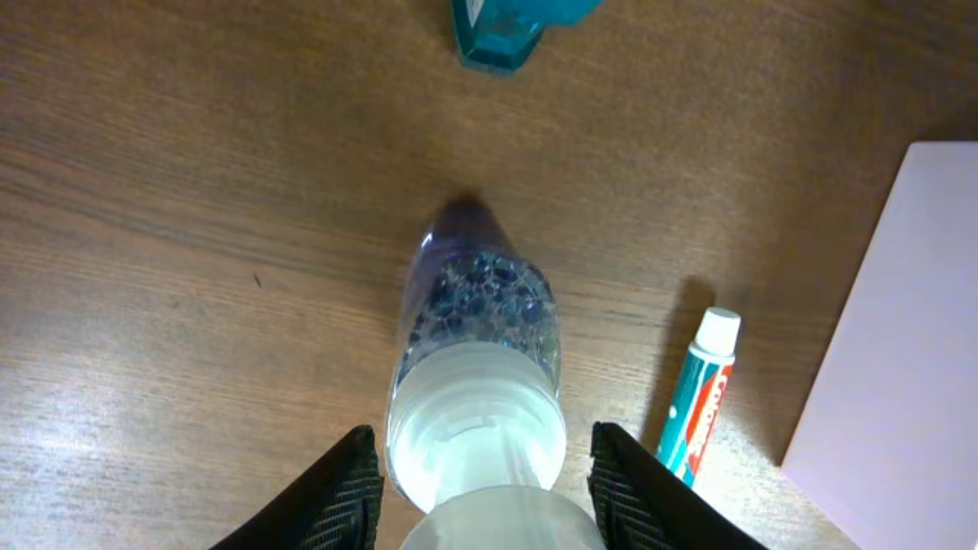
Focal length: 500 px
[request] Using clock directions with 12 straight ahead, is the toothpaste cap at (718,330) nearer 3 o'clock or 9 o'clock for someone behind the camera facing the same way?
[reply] 3 o'clock.
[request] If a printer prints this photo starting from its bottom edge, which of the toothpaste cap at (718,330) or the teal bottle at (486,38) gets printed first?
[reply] The toothpaste cap.
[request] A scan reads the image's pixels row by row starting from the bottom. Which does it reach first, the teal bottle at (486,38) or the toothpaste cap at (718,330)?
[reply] The toothpaste cap.
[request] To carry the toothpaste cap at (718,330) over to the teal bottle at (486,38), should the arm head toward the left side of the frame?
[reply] Yes.
